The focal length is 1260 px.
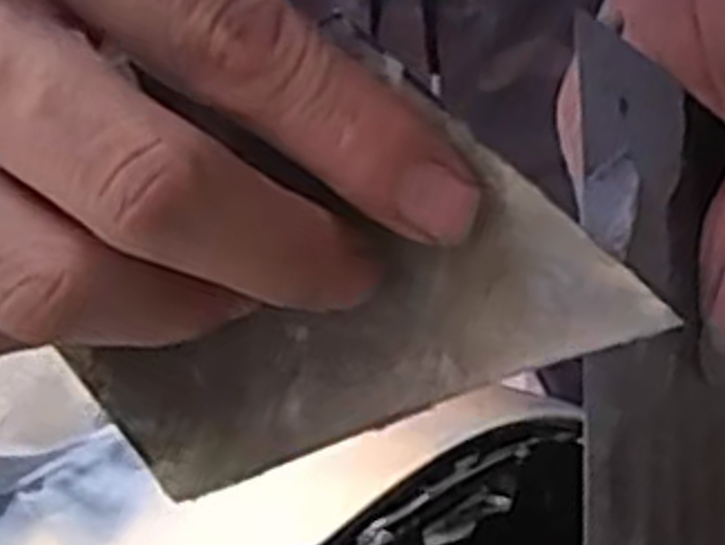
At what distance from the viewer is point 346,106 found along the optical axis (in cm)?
19.3

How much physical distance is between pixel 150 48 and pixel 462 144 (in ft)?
0.169

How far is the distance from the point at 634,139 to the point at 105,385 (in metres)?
0.118

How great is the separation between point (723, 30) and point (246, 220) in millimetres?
143

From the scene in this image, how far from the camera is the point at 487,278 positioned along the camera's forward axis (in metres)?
0.216

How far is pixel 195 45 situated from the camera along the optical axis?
18.8 centimetres

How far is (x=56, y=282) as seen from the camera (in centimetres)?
18.3

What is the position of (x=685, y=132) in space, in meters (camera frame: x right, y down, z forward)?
(0.069, -0.030, 0.266)

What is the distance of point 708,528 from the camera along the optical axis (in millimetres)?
271

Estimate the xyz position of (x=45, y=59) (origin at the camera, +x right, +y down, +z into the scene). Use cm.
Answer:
(-4.3, -2.9, 17.5)

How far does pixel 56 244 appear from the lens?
0.597ft

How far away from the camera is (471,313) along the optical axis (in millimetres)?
221

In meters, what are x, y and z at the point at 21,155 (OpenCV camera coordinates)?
(-0.046, -0.016, 0.175)

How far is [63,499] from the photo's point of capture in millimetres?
414

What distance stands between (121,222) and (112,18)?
3.2cm

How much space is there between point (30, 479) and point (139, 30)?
0.861ft

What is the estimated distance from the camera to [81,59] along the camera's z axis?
17.7 cm

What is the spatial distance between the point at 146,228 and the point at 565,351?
0.259ft
